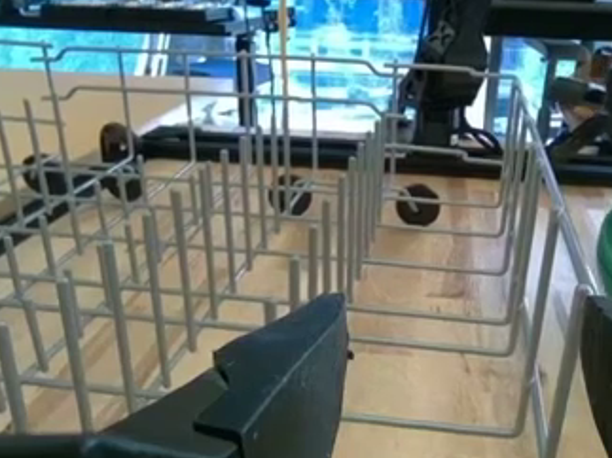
> how far past the spot at (x=321, y=322) is the spot at (x=503, y=352), depth-wise
about 0.289m
> What depth would a depth sensor at the camera report for the spot at (x=503, y=341)?
about 0.396m
> depth from camera for the spot at (x=65, y=241)
about 0.534m
> distance camera the spot at (x=468, y=6)
about 0.604m
> I want to know how far the spot at (x=480, y=352) is from the camera.
about 0.382m
> distance camera the spot at (x=319, y=320)
about 0.093m
